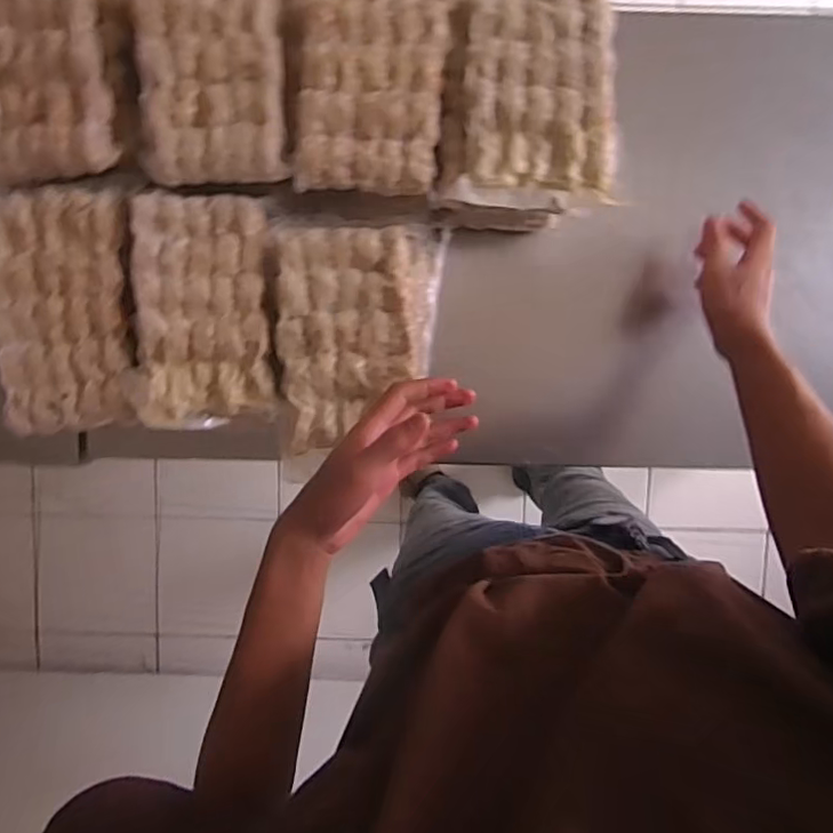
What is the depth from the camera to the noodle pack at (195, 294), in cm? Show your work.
Opposite edges: (185, 196), (191, 427)
True size parallel to the image plane ≈ 21.0 cm
Size in the image = √((191 - 185)² + (427 - 196)²) = 231 px
Focal length ≈ 630 px
Distance from the camera = focal length · true size / size in the image = 630 · 21.0 / 231 = 57.3 cm
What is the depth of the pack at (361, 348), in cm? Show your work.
Opposite edges: (301, 226), (301, 483)
True size parallel to the image plane ≈ 25.7 cm
Size in the image = 483 - 226 = 257 px
Distance from the camera = focal length · true size / size in the image = 630 · 25.7 / 257 = 63.0 cm
